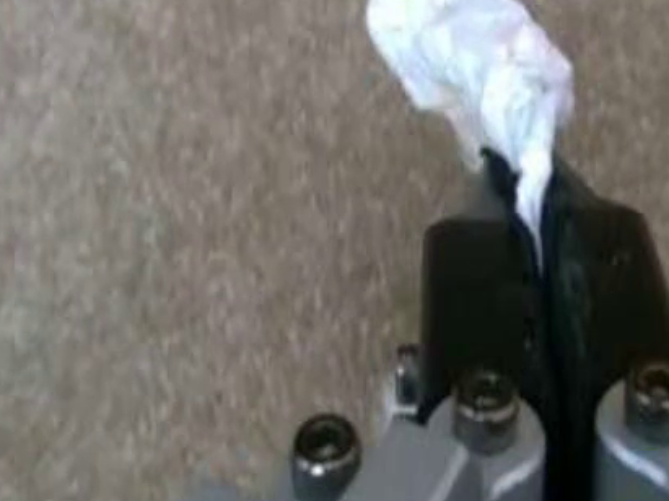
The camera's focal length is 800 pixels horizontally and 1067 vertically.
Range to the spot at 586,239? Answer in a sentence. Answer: The z-distance from the camera to the spot at 586,239 is 112 millimetres.
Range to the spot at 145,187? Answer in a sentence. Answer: The z-distance from the camera to the spot at 145,187 is 220 millimetres.
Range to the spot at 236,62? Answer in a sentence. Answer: The z-distance from the camera to the spot at 236,62 is 226 millimetres.
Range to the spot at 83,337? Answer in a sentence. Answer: The z-distance from the camera to the spot at 83,337 is 211 millimetres.
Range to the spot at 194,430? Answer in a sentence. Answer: The z-distance from the camera to the spot at 194,430 is 198 millimetres.
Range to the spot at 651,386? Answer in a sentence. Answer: The z-distance from the camera to the spot at 651,386 is 91 millimetres.
